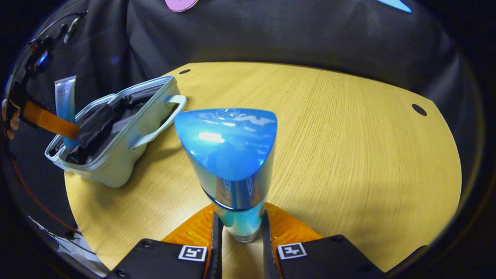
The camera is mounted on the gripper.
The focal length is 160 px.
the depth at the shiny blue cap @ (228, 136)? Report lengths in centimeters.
6 cm
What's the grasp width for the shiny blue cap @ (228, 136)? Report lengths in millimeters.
32 mm
